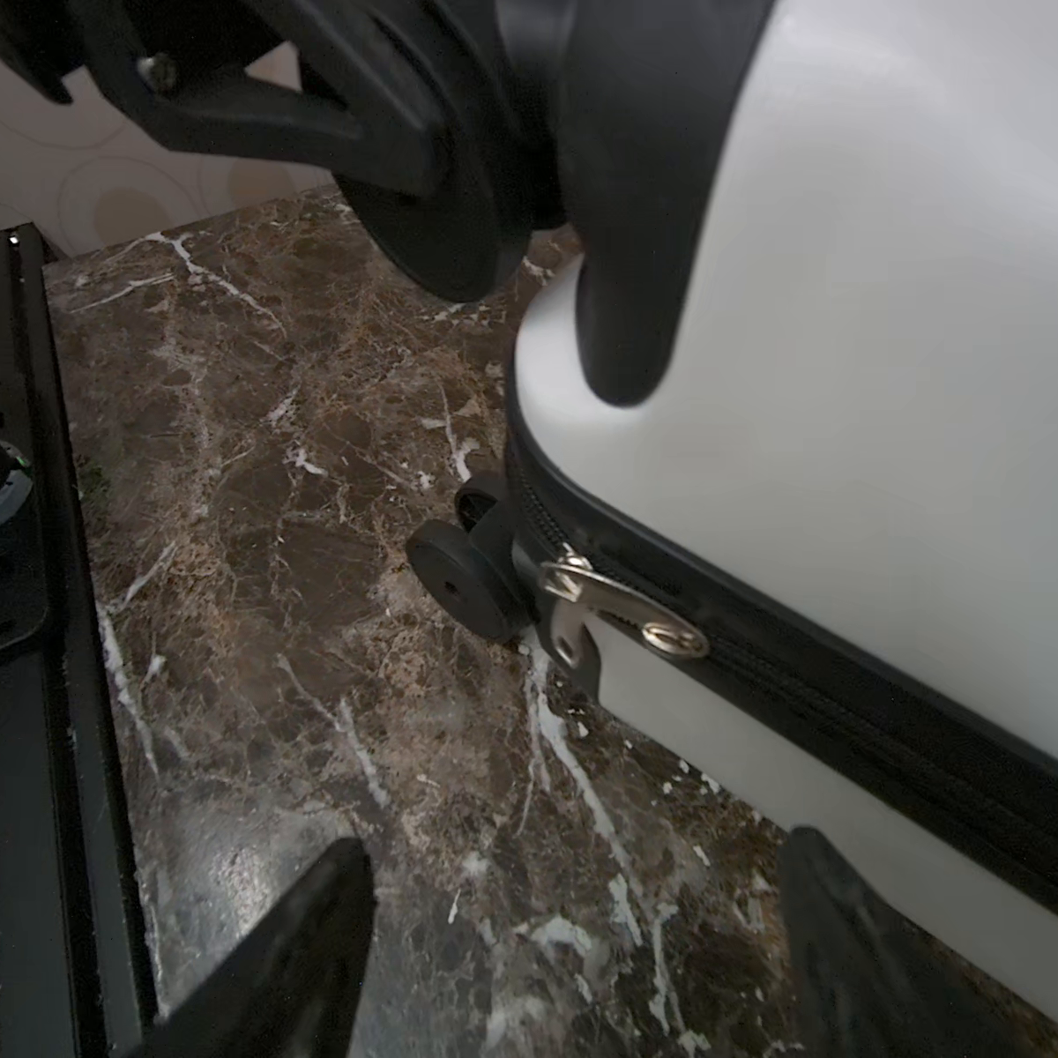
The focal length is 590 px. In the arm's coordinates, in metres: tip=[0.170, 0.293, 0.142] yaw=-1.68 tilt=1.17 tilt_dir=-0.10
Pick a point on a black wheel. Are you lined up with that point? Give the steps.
Black wheel: at (457, 575)
Going straight down, the gripper lands at: (583, 967)
Error right in the picture ≈ -0.049 m
Error up in the picture ≈ 0.112 m
Picture right, in the arm's axes = (cos(yaw), sin(yaw)) = (cos(-1.68), sin(-1.68)) = (-0.109, -0.994)
Picture up, in the arm's axes = (-sin(yaw), cos(yaw)) = (0.994, -0.109)
Move = error right × picture right + error up × picture up = -0.049 × (-0.109, -0.994) + 0.112 × (0.994, -0.109) = (0.117, 0.036) m
Target = tip + move = (0.170, 0.293) + (0.117, 0.036) = (0.287, 0.329) m
Distance to move = √(0.117² + 0.036²) = 0.122 m
Lined up (within 0.02 m)? 0.122 ≥ 0.02, so no
